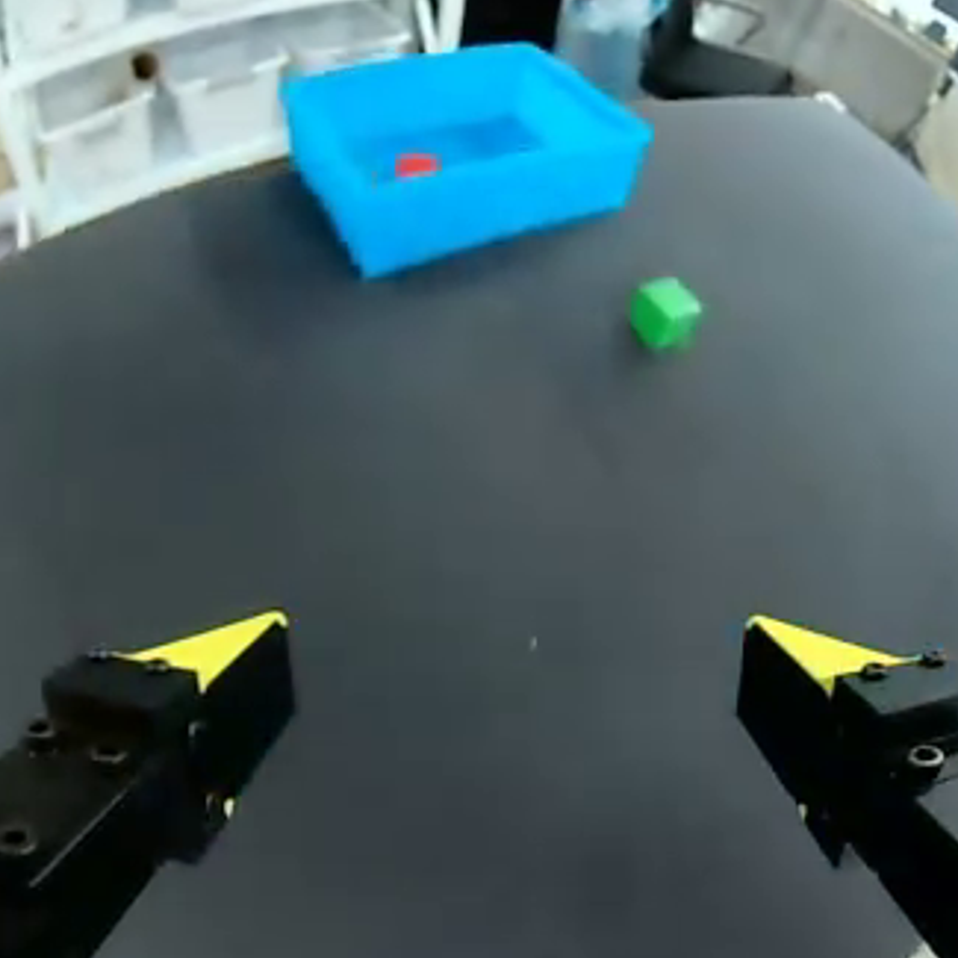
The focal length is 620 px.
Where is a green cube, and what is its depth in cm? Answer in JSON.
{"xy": [661, 308], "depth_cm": 37.2}
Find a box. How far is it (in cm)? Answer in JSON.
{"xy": [464, 193], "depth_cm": 36.9}
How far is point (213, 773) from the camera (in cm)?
7.3
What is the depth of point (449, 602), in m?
0.273
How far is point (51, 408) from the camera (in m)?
0.289
